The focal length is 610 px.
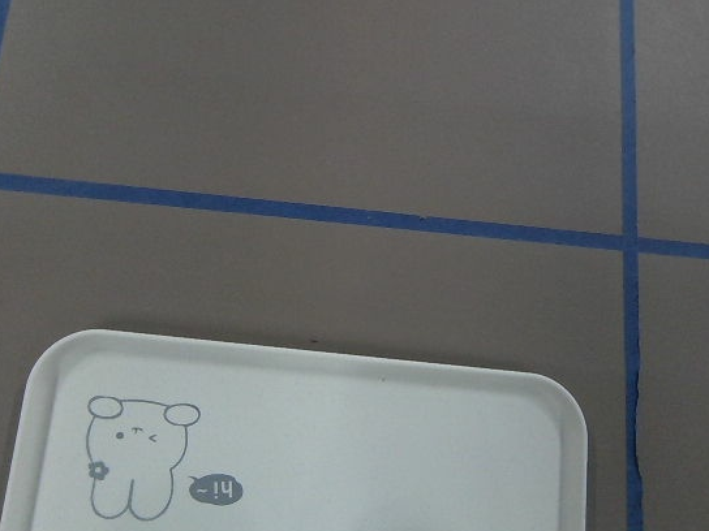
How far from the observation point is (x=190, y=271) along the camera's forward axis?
354 millimetres

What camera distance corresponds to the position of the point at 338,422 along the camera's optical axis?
1.121 ft

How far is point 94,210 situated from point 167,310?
0.241ft

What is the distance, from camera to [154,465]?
0.330 metres

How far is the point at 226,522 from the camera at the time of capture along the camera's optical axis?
327 millimetres

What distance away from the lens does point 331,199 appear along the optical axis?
0.369m

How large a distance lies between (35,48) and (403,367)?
29.3 centimetres

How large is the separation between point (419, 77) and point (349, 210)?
0.327ft

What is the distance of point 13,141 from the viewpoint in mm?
360

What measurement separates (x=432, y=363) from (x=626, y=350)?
0.121 meters

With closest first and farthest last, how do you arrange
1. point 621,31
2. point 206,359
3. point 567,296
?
1. point 206,359
2. point 567,296
3. point 621,31

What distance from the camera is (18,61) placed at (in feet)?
1.215

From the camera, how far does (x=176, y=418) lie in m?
0.335

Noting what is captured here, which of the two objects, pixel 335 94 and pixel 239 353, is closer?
pixel 239 353

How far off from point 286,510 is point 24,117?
10.81 inches

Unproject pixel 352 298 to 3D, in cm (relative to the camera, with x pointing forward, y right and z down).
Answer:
(35.8, -0.1, 2.0)

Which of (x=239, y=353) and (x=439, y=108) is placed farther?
(x=439, y=108)

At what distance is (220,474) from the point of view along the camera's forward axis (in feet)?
1.088

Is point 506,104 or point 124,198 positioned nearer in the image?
point 124,198

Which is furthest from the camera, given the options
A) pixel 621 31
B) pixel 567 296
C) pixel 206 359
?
pixel 621 31

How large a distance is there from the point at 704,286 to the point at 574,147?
0.394 feet

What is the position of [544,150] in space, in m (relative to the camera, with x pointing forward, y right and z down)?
(0.386, 0.121, -0.074)

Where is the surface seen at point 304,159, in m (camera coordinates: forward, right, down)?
(0.373, -0.031, -0.065)
